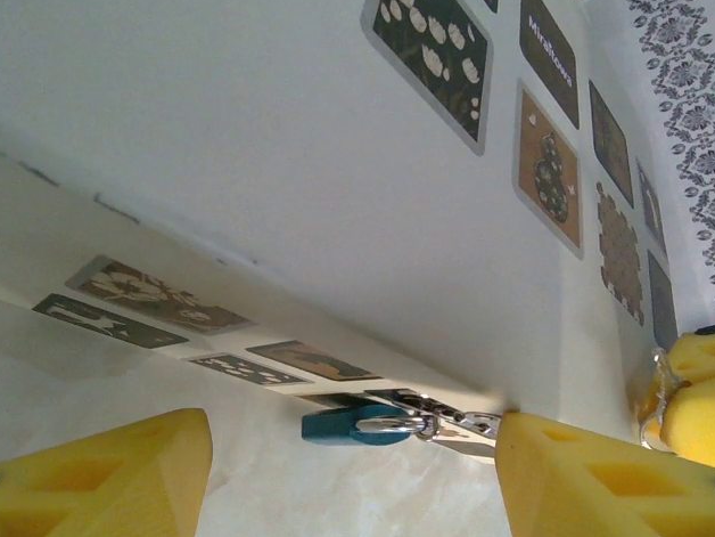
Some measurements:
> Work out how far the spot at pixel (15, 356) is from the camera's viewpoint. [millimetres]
100 mm
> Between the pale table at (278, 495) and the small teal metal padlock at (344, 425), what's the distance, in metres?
0.036 m
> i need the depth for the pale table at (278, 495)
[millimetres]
139 mm
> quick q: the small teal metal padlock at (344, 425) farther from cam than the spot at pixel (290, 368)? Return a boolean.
true
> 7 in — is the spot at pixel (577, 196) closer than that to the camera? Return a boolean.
true
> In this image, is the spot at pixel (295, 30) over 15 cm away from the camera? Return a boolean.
false
